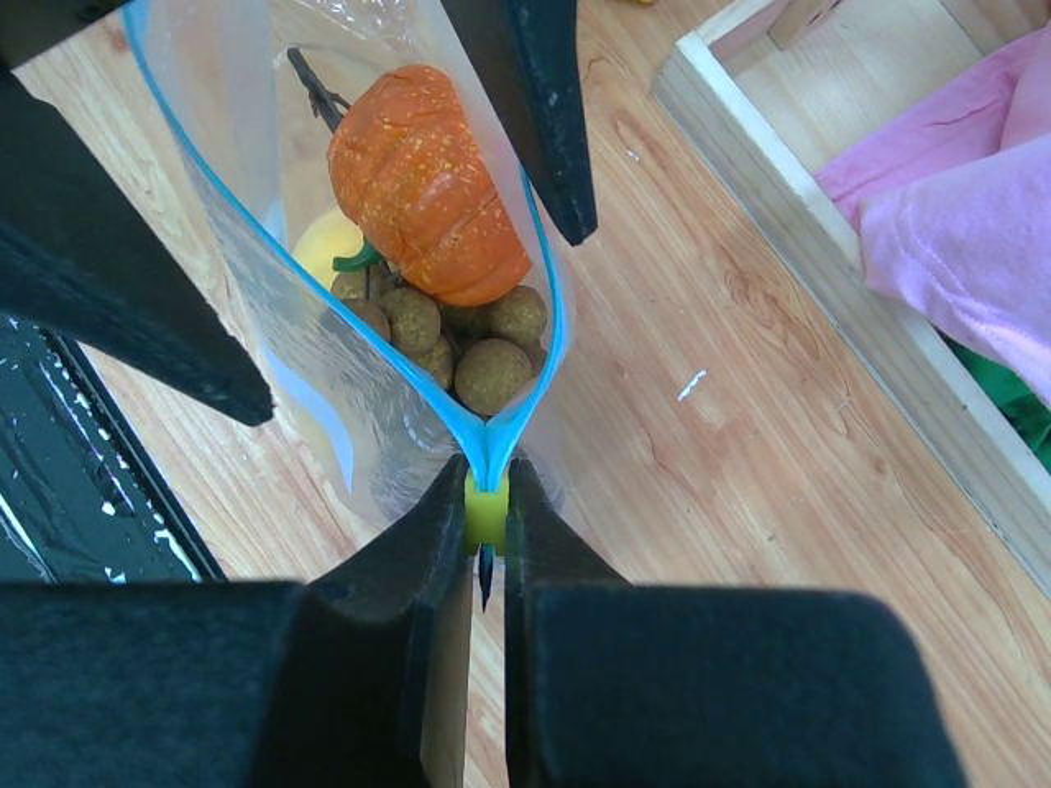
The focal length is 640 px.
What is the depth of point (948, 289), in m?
0.21
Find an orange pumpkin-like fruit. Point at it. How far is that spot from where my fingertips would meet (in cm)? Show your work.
Where the fingertips would meet: pixel (493, 474), depth ≈ 14.9 cm
Orange pumpkin-like fruit: pixel (406, 171), depth ≈ 17.4 cm
Forward = object depth − fingertip depth = 17.4 − 14.9 = 2.5 cm
Right of the fingertips ≈ -2.5 cm
Down from the fingertips ≈ -7.9 cm
Straight-line distance = √(forward² + right² + down²) = √(2.5² + (-2.5)² + (-7.9)²) = 8.7 cm
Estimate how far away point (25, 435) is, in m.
0.36
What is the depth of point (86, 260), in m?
0.09
